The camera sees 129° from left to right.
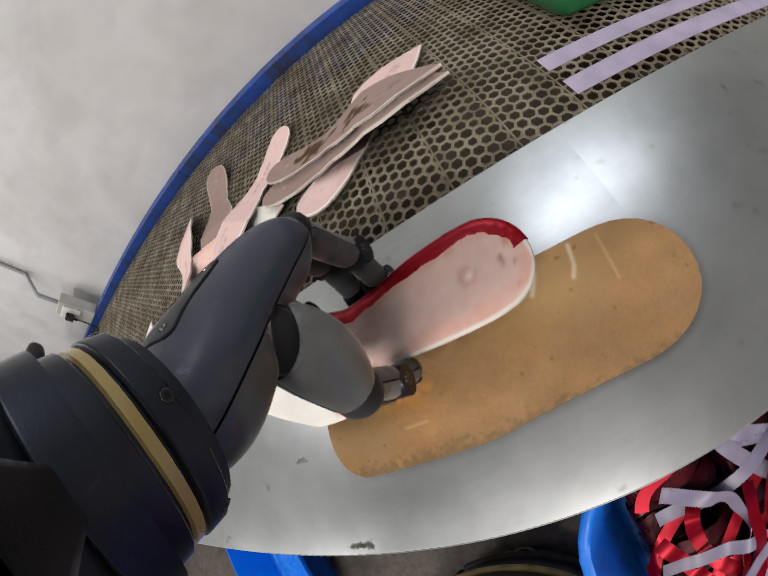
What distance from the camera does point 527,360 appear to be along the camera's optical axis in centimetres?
18.1

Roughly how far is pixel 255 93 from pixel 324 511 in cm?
72.1

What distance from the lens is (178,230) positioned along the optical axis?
62.2 cm

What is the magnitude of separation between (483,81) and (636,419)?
1.394ft

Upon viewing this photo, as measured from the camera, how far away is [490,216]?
225 mm

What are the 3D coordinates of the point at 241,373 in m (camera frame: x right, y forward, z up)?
(-0.035, 0.076, -0.021)

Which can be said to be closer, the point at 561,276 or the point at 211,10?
the point at 561,276

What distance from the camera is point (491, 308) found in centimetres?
15.6

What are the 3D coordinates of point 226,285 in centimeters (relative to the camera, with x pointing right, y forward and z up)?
(-4.5, 9.0, 0.1)

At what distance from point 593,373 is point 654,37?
0.973 feet

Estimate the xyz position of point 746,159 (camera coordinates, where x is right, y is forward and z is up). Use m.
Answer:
(0.238, 0.120, 0.084)

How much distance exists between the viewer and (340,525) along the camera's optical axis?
0.21 meters

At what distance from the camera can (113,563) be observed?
28mm

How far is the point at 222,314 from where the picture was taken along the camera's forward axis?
8.2 cm

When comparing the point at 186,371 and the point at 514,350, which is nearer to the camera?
the point at 186,371

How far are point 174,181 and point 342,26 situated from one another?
53.2 centimetres

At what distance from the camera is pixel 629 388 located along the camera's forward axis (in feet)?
0.47

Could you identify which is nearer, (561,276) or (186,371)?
(186,371)

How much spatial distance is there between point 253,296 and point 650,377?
19.1cm

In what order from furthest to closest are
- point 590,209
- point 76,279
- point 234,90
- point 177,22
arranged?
point 76,279 → point 234,90 → point 177,22 → point 590,209

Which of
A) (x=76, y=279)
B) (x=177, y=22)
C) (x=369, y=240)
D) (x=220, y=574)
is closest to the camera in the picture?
(x=369, y=240)

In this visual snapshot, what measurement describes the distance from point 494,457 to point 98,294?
152.1cm

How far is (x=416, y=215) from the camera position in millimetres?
263
